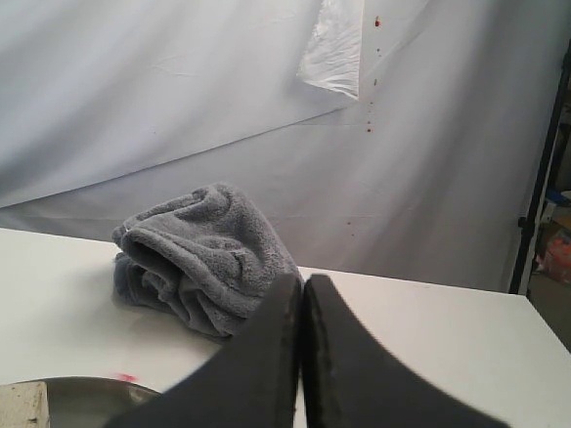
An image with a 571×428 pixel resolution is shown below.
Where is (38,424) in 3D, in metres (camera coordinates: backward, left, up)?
(-0.301, 0.149, -0.127)

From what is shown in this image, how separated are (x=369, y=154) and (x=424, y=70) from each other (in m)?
0.242

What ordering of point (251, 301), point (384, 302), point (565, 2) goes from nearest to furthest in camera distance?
point (251, 301) < point (384, 302) < point (565, 2)

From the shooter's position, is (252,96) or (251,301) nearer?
(251,301)

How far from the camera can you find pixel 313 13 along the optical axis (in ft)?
3.664

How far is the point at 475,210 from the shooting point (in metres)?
1.259

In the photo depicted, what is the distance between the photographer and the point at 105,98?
3.865 ft

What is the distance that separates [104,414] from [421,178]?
3.301 feet

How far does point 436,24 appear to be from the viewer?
112.2cm

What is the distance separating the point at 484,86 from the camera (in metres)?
1.154

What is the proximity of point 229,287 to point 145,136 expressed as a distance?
2.637 ft

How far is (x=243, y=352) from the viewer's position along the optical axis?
0.260ft

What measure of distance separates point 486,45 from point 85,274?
100.1 cm

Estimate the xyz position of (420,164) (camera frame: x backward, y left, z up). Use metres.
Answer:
(-1.230, -0.348, 0.127)

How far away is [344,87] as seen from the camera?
1.126 m

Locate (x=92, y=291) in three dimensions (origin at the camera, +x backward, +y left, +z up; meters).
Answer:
(-0.601, 0.236, -0.095)

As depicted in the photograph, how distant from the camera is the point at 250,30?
113.1cm

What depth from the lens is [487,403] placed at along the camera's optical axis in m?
0.480

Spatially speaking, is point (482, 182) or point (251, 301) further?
point (482, 182)

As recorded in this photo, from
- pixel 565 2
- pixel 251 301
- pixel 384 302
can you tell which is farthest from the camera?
pixel 565 2

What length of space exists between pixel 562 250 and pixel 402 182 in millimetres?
1892

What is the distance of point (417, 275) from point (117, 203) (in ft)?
2.735

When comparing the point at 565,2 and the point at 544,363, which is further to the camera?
the point at 565,2
